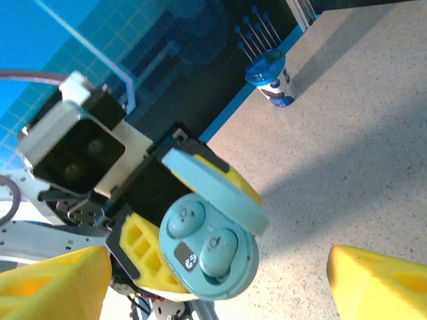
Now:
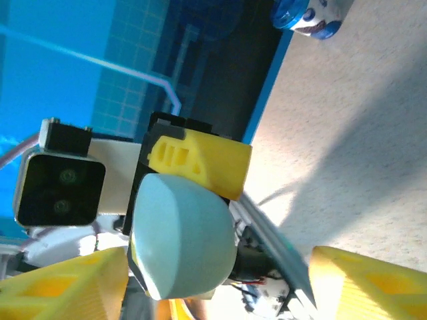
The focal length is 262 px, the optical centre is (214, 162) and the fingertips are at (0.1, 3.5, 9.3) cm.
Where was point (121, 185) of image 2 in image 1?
[116, 168]
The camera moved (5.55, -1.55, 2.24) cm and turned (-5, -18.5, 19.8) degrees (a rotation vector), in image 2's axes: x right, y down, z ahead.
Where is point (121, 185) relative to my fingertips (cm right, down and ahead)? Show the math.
Match in image 1: (116, 168)
Lens distortion: small
Without the rotation = (116, 168) rotated by (5, 18.5, -19.8) degrees = (207, 162)
Disparity in x = 207 − 121 = 86 px
Pixels from centre = 207 − 214 = -7 px
Depth = (focal length × move right − pixels from centre × move ahead) / disparity = (262 × 5.55 − (-7) × 2.24) / 86 = (1454.1 − (-15.68)) / 86 = 1469.78 / 86 = 17.1 cm
Right of the camera = (x − centre x) × depth / focal length = (121 − 214) × 17.1 / 262 = -6.1 cm
Down from the camera = (y − centre y) × depth / focal length = (185 − 162) × 17.1 / 262 = 1.5 cm
Offset = (right, down, depth) − fingertips = (-6.1, 1.5, 17.1) − (0.1, 3.5, 9.3) = (-6.2, -2.0, 7.8) cm
Between the fingers? no
